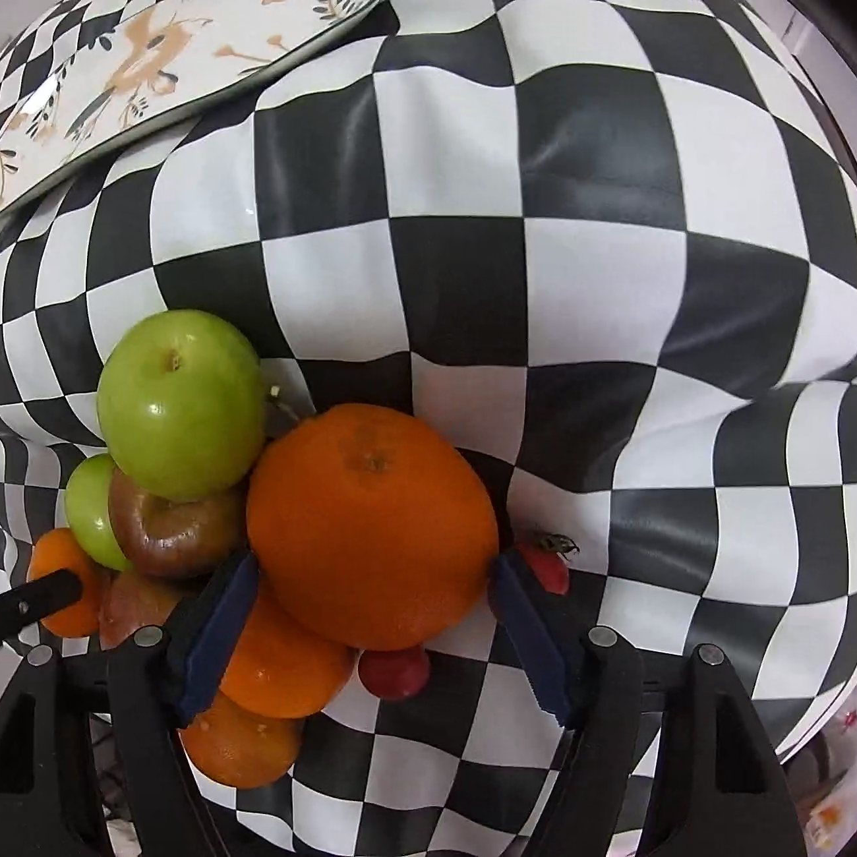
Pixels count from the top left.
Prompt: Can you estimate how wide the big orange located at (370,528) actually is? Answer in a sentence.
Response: It's about 68 mm across.

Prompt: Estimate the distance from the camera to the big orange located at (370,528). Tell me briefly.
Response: 105 mm.

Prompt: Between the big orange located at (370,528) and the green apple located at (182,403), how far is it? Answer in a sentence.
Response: I'd say 59 mm.

